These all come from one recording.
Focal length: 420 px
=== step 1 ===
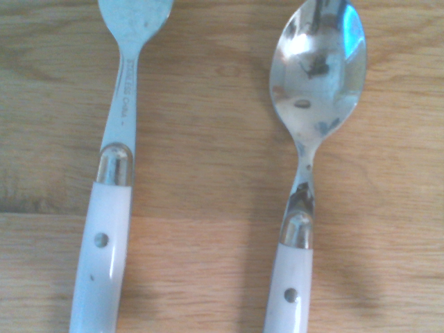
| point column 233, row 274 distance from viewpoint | 161 millimetres |
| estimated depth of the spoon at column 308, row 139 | 152 millimetres |
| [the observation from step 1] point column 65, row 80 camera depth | 161 millimetres |
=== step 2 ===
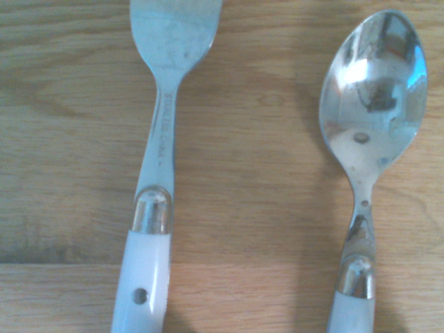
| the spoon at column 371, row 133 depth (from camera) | 134 millimetres |
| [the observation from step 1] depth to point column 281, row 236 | 149 millimetres |
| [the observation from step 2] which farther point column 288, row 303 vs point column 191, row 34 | point column 288, row 303 |
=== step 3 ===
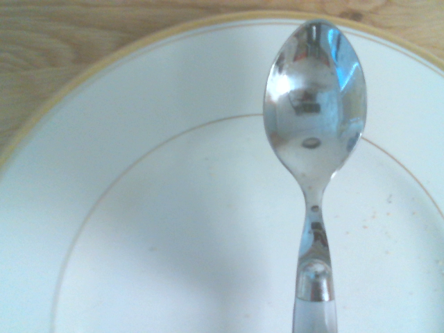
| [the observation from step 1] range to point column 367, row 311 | 163 millimetres |
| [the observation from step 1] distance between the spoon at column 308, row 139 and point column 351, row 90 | 22 millimetres |
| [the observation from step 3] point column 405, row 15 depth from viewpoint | 190 millimetres |
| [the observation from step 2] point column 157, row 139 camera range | 130 millimetres |
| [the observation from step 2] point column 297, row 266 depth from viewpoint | 146 millimetres |
